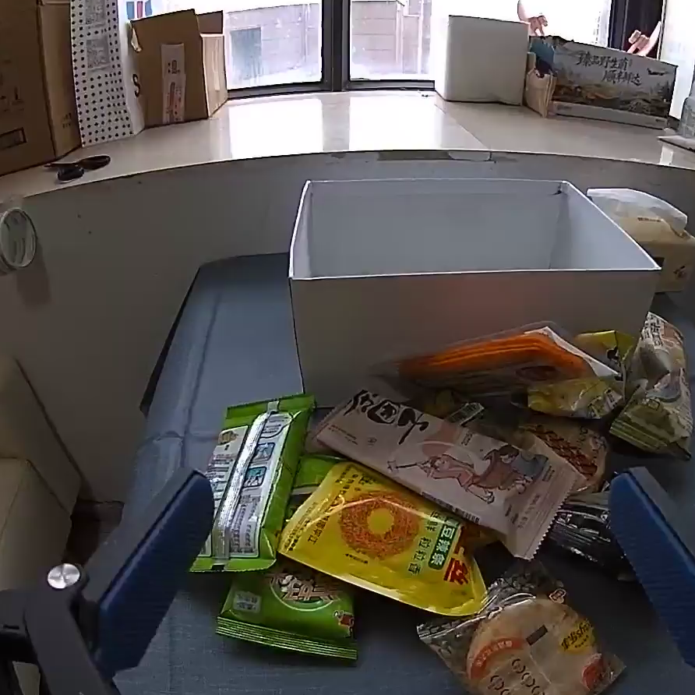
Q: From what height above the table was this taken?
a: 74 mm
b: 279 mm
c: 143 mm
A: b
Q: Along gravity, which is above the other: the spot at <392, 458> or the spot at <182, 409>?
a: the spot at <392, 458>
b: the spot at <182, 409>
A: a
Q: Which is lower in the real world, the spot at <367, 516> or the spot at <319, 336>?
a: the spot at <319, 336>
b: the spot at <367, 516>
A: b
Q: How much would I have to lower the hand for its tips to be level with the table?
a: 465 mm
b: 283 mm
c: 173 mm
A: c
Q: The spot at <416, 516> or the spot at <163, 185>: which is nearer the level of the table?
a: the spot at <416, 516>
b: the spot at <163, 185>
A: a
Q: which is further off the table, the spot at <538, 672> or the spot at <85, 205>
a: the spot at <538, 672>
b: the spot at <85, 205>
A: b
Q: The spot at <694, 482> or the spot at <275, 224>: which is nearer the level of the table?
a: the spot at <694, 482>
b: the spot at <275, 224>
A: a
